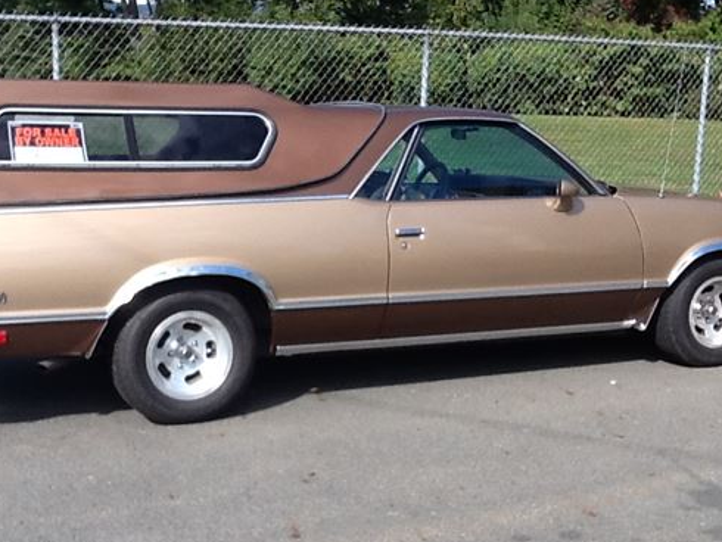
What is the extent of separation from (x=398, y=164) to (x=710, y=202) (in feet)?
6.95

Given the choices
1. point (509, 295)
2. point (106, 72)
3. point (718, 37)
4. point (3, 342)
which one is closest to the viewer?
point (3, 342)

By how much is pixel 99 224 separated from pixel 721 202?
152 inches

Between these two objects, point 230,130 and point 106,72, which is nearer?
point 230,130

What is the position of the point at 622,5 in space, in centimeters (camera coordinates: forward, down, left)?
(3538, -777, -763)

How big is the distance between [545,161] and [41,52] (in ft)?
27.4

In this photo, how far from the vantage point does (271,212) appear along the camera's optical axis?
19.7 feet

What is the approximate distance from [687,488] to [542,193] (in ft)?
6.90

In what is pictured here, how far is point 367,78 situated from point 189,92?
815 cm

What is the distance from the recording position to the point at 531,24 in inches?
1272

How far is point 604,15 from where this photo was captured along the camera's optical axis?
34.9 meters

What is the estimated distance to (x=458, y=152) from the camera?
7.06 meters

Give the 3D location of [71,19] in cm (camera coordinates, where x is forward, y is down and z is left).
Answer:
(847, -178, 205)

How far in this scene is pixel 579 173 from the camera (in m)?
6.96

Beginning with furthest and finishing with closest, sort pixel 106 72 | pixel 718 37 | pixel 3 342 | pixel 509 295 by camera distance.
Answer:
pixel 718 37 > pixel 106 72 > pixel 509 295 > pixel 3 342

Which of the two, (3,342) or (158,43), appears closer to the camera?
(3,342)

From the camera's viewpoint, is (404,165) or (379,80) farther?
(379,80)

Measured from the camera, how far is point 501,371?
715 cm

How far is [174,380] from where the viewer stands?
594 centimetres

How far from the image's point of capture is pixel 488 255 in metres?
6.51

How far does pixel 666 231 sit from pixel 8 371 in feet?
12.8

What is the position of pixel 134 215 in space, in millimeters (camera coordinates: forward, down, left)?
(5697, -264, 1081)

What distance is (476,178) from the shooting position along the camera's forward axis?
6781 millimetres
